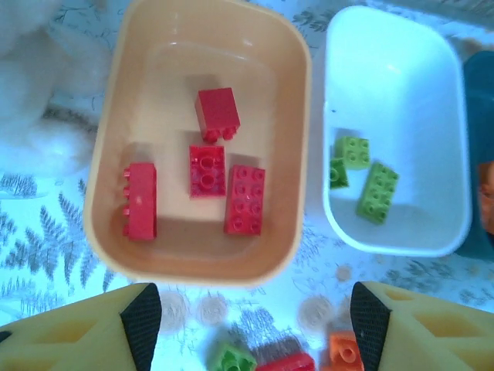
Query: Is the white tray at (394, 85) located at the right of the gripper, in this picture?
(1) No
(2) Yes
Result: 2
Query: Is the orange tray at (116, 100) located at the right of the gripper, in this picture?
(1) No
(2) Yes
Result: 1
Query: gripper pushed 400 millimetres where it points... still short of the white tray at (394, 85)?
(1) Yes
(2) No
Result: 2
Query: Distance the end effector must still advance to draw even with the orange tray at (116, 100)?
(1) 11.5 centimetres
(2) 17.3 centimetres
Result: 2
